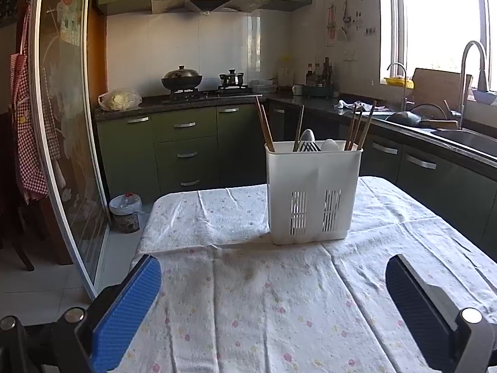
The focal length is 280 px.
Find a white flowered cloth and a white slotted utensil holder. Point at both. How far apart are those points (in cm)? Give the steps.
White flowered cloth: at (275, 336), depth ≈ 27.5 cm
White slotted utensil holder: at (313, 193), depth ≈ 40.9 cm
Offset in the image plane ≈ 16.6 cm
Depth offset = 40.9 − 27.5 = 13.4 cm
Straight-line distance = √(offset in the image plane² + depth offset²) = √(16.6² + 13.4²) = 21.3 cm
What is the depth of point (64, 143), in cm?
104.3
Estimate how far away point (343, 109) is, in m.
1.370
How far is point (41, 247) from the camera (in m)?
1.385
